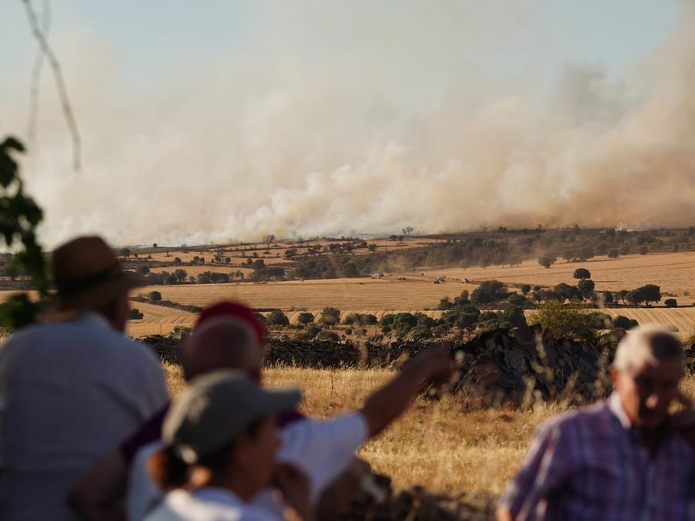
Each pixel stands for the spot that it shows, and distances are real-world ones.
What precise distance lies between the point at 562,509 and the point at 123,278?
2.09 meters

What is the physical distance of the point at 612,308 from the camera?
6824 cm

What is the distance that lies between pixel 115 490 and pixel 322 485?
2.41 feet

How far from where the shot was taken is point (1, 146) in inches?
175

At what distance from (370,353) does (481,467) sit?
13901 millimetres

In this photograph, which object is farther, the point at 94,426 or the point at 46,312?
the point at 46,312

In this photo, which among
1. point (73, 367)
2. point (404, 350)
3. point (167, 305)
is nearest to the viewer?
point (73, 367)

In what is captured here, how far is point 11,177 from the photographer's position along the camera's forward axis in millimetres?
4459

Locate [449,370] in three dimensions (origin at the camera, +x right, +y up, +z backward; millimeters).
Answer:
(430, -468, -3787)

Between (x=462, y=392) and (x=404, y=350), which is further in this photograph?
(x=404, y=350)

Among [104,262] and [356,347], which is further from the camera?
[356,347]

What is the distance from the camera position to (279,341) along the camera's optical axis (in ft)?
79.6

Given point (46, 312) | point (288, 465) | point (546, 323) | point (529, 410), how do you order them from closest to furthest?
point (288, 465) < point (46, 312) < point (529, 410) < point (546, 323)

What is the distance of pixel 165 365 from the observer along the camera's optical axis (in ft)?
56.7

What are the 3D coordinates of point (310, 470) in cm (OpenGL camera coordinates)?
(-12, -71, -304)

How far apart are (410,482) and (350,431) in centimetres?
427

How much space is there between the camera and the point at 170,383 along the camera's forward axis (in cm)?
1474

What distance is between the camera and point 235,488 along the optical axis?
2.43m

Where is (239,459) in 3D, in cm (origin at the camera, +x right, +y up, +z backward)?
(-29, -53, -241)

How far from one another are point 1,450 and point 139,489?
1074 millimetres

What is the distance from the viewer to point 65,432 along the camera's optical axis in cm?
344

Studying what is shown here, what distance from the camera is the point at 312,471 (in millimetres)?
3040

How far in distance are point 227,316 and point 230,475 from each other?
923 millimetres
